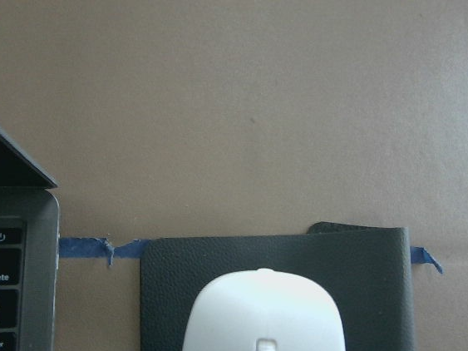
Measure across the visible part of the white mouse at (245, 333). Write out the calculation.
True span ≈ 5.2 cm
Edges: (185, 333), (342, 333)
Apparent span = 342 − 185 = 157 px
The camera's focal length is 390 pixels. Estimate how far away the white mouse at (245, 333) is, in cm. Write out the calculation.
Distance from the camera = focal length × true span / apparent span = 390 × 5.2 / 157 = 12.9 cm
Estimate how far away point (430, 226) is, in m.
0.23
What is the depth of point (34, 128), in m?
0.20
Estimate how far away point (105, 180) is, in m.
0.20
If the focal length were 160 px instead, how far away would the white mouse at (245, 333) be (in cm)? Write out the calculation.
Distance from the camera = focal length × true span / apparent span = 160 × 5.2 / 157 = 5.3 cm
